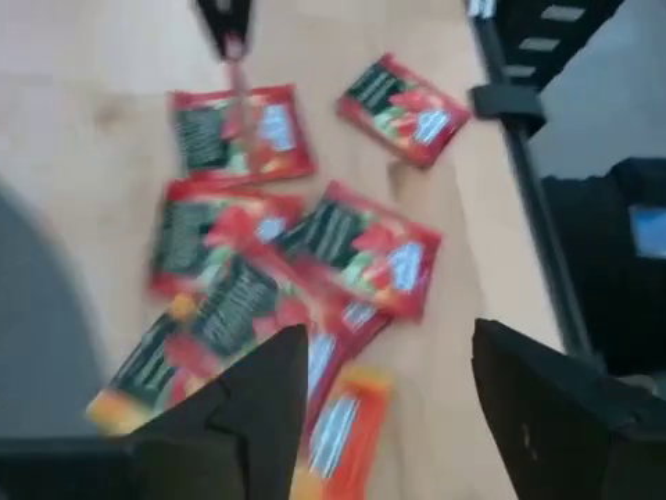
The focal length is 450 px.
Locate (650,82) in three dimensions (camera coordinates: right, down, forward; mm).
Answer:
(1172, -618, 1619)

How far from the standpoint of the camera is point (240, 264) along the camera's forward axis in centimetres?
23.5

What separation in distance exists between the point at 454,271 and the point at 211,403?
0.218m

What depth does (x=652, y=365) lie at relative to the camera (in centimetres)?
51.1

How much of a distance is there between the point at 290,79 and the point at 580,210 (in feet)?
1.451

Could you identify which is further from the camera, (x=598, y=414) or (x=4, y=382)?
(x=4, y=382)

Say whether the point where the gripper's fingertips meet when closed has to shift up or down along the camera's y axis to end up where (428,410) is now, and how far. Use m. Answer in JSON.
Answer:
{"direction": "down", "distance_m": 0.063}

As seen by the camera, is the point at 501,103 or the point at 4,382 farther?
the point at 501,103

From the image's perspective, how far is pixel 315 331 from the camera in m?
0.224

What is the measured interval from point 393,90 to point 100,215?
196 millimetres

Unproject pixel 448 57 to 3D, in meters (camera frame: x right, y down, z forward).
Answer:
(0.086, -0.143, 0.333)

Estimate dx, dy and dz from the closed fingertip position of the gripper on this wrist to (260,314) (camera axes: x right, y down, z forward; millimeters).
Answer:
(-49, 11, 113)

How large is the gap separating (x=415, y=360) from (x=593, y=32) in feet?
1.579

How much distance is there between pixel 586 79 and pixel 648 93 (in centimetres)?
25.8

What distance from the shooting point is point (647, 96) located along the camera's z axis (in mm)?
1586

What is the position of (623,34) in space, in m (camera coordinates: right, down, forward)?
(1.129, -0.838, 1.705)

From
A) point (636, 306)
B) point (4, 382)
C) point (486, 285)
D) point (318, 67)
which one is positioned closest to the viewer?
point (4, 382)

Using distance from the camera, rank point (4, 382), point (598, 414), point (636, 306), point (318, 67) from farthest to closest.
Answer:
point (636, 306) → point (318, 67) → point (4, 382) → point (598, 414)

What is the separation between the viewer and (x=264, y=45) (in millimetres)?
305

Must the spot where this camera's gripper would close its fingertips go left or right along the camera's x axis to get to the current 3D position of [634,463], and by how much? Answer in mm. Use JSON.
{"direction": "right", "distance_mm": 24}

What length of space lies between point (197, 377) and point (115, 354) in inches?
1.68

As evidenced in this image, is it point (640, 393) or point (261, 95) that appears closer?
point (640, 393)

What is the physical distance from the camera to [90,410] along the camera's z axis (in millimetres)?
202

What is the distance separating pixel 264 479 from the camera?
6.9cm

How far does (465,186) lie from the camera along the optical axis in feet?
0.952

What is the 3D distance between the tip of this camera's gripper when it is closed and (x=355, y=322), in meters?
0.126

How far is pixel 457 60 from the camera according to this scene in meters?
0.334
